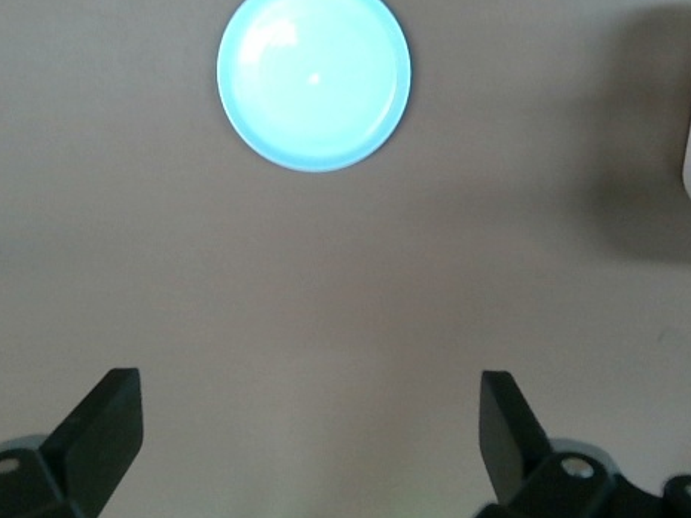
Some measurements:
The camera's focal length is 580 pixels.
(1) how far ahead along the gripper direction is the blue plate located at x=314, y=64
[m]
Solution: 0.407 m
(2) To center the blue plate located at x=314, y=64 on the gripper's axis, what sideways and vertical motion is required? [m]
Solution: 0.022 m to the left, then 0.145 m up
